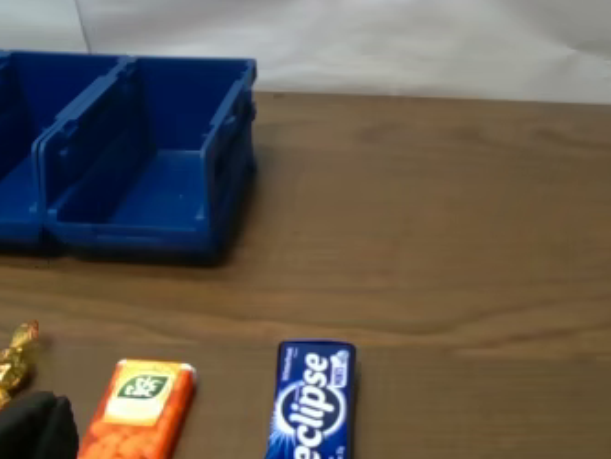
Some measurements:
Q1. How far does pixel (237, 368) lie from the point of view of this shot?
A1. Pixel (237, 368) has a depth from the camera of 31.9 cm.

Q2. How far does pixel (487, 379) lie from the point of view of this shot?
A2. Pixel (487, 379) has a depth from the camera of 30.7 cm.

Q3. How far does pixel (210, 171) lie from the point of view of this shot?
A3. Pixel (210, 171) has a depth from the camera of 35.7 cm.

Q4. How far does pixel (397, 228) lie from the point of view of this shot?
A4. Pixel (397, 228) has a depth from the camera of 41.7 cm.

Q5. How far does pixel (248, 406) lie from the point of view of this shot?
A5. Pixel (248, 406) has a depth from the camera of 29.9 cm.

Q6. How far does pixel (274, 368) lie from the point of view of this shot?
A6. Pixel (274, 368) has a depth from the camera of 31.9 cm.

